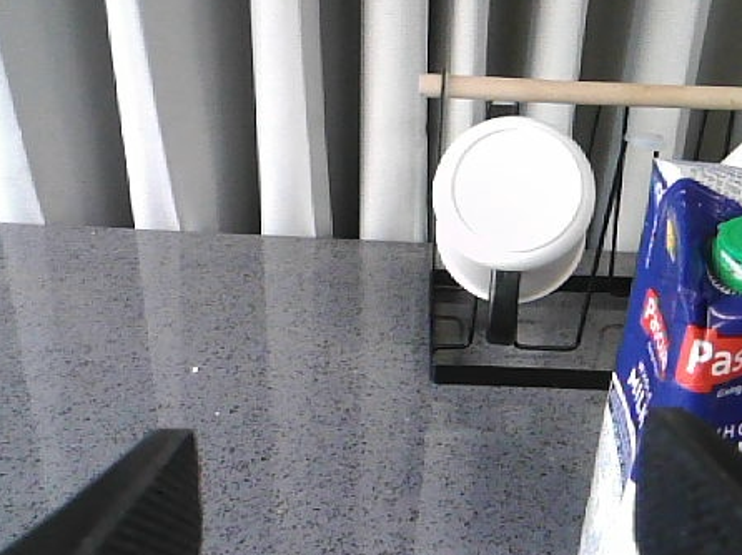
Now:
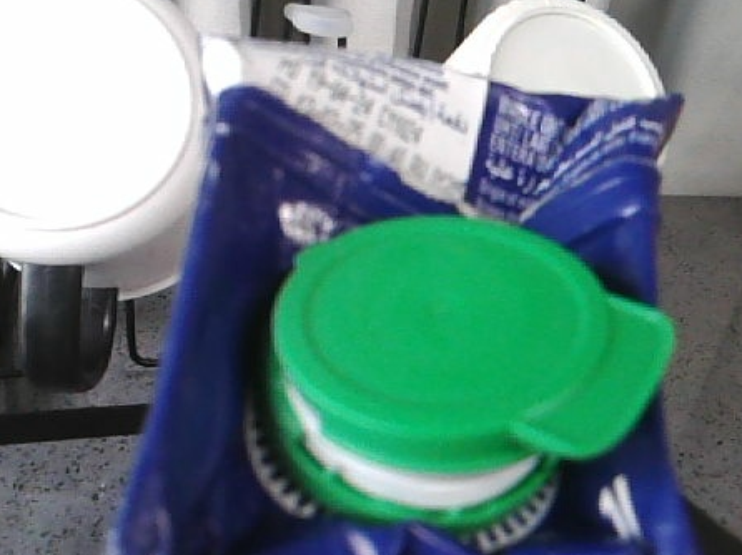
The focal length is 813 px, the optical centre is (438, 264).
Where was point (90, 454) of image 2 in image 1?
[493, 394]
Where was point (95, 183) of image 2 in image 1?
[533, 229]
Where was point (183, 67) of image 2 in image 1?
[579, 169]
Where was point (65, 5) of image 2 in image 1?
[521, 140]
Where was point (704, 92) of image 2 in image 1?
out of view
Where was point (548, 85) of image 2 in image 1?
out of view
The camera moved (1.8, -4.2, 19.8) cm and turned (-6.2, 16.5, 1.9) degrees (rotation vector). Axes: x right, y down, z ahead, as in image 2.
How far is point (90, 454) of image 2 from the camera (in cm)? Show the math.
Match in image 1: (493, 394)
Lens distortion: small
With the camera's turn undone = (493, 394) rotated by (6.2, -16.5, -1.9) degrees = (259, 308)
Parallax in x = 259 - 90 = 169 px
Pixels from centre = 259 - 438 = -179 px
Depth = (focal length * move right - pixels from centre * move ahead) / parallax = (813 * 1.8 - (-179) * 19.8) / 169 = (1463.4 - (-3544.2)) / 169 = 5007.6 / 169 = 29.6 cm
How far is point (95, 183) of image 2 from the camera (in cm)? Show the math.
Match in image 1: (533, 229)
Lens distortion: small
With the camera's turn undone = (533, 229) rotated by (6.2, -16.5, -1.9) degrees = (294, 140)
Parallax in x = 294 - 95 = 199 px
Pixels from centre = 294 - 438 = -144 px
Depth = (focal length * move right - pixels from centre * move ahead) / parallax = (813 * 1.8 - (-144) * 19.8) / 199 = (1463.4 - (-2851.2)) / 199 = 4314.6 / 199 = 21.7 cm
